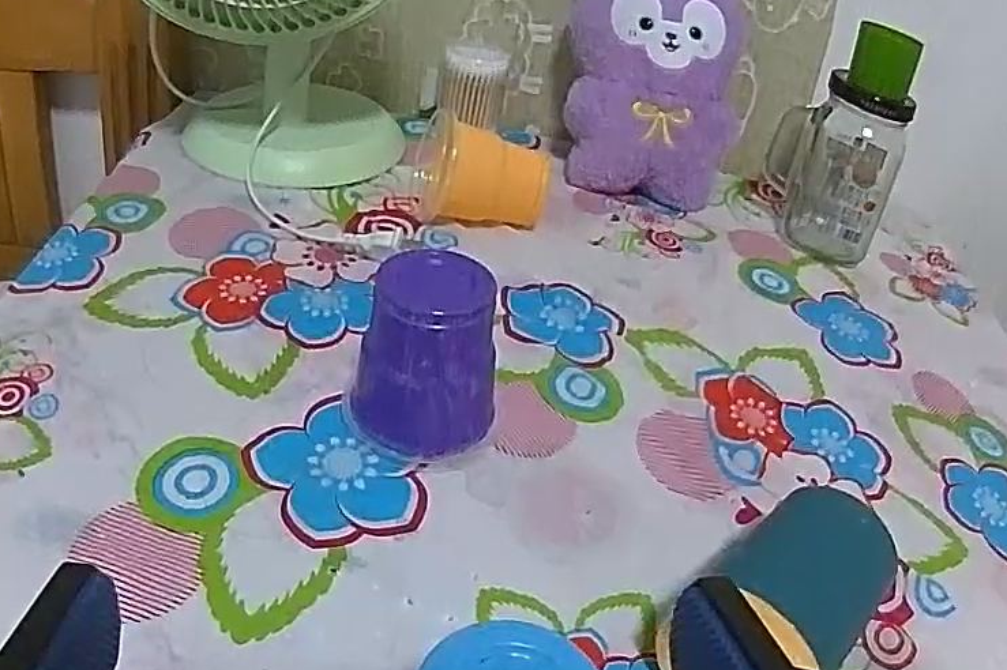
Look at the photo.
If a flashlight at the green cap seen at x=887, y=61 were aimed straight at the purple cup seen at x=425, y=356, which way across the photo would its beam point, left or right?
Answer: left
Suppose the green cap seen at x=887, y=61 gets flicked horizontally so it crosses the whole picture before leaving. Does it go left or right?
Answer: left
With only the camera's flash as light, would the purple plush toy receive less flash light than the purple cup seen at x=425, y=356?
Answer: yes
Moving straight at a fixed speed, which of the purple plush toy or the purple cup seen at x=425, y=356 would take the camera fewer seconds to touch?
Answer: the purple cup
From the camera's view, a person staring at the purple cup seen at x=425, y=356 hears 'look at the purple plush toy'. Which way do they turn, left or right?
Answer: right
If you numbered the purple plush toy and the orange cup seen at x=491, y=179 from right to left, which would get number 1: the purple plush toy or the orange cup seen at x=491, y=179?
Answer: the purple plush toy
